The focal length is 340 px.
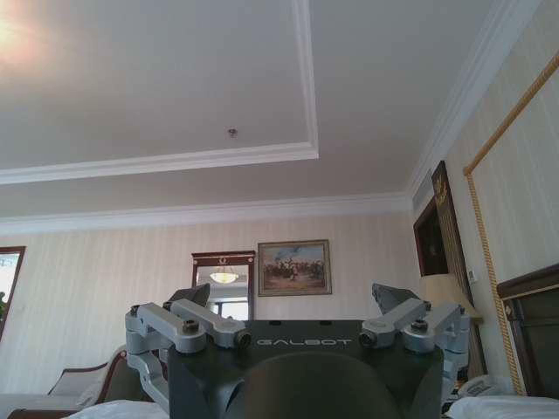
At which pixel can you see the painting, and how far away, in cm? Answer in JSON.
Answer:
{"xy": [293, 266], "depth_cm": 376.5}

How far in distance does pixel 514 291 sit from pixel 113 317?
3813mm

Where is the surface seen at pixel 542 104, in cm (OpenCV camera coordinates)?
(116.1, -46.7, 147.4)

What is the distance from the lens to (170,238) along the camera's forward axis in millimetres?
4114

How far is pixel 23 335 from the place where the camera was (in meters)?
3.94

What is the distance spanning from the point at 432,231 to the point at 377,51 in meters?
2.09

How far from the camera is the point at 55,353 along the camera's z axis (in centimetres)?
380.8

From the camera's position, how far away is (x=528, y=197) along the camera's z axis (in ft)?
5.30

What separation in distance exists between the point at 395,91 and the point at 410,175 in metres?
1.36

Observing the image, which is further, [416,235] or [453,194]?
[416,235]

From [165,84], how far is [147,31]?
43.5 centimetres

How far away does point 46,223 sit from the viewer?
444.0cm

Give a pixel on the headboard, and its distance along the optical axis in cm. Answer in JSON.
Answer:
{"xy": [532, 332], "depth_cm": 158.0}

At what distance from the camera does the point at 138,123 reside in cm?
280.4

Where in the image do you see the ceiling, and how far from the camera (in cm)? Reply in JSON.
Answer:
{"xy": [175, 88], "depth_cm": 243.0}

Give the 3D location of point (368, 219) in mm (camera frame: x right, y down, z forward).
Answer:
(1036, 89, 3837)

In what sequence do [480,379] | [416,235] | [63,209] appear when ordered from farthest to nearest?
[63,209], [416,235], [480,379]

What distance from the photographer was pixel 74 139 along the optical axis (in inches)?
118.13

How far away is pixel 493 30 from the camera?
179.2cm

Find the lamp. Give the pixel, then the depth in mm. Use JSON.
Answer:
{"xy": [445, 291], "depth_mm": 2169}

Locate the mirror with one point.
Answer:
(223, 283)

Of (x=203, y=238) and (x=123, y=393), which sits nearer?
(x=123, y=393)
